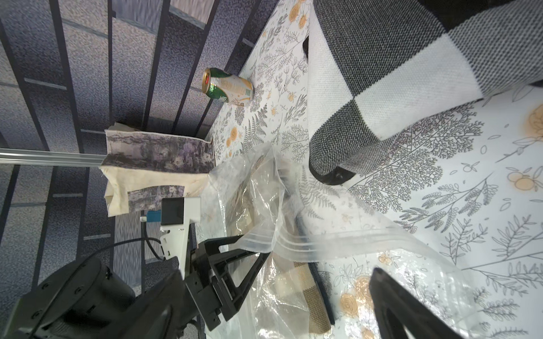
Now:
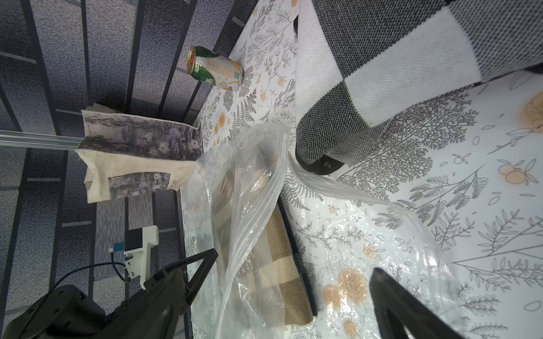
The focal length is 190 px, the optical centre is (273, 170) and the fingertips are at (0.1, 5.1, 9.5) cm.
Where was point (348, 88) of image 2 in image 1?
[359, 106]
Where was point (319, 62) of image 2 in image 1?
[330, 82]
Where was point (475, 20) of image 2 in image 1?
[473, 46]
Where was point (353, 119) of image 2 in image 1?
[365, 134]
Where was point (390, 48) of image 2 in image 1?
[397, 70]
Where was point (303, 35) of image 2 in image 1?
[314, 58]
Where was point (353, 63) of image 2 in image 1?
[362, 84]
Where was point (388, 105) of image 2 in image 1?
[396, 121]
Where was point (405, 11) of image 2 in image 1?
[409, 38]
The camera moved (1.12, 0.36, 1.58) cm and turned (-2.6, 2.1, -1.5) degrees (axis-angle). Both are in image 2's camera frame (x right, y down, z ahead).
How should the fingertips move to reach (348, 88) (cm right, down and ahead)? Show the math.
Same point in image 1: (359, 106)
Lens distortion: small, but non-square pixels can throw off triangulation
Depth by eye ≈ 17.2 cm
Right of the camera ≈ 6.8 cm
Down from the camera ≈ -6.9 cm
From the fingertips = (right, down, depth) − fingertips = (6.8, -6.9, 17.2) − (0.1, 5.1, 9.5) = (6.7, -12.0, 7.7) cm
Between the fingers? no
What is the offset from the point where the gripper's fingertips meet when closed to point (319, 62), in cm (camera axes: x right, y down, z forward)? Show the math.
Same point in image 1: (330, 82)
Lens distortion: small
Without the rotation = (330, 82) rotated by (2.6, -2.1, 1.5) degrees = (326, 74)
Disparity in y = 74 − 62 = 12 px
Pixels from centre = 74 − 170 = -96 px
Depth = (focal length × move down − pixels from centre × move ahead) ÷ disparity = (190 × 0.36 − (-96) × 1.58) ÷ 12 = (68.4 − (-151.68)) ÷ 12 = 220.08 ÷ 12 = 18.3 cm
Right of the camera ≈ 4.4 cm
Down from the camera ≈ -9.8 cm
From the fingertips = (right, down, depth) − fingertips = (4.4, -9.8, 18.3) − (0.1, 5.1, 9.5) = (4.3, -14.9, 8.8) cm
Between the fingers? no
